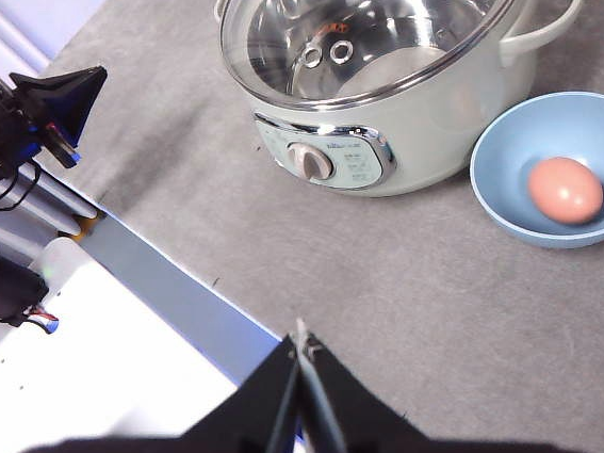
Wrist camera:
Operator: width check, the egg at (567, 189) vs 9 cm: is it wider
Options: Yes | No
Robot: No
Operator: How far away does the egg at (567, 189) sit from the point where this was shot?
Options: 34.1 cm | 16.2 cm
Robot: 34.1 cm
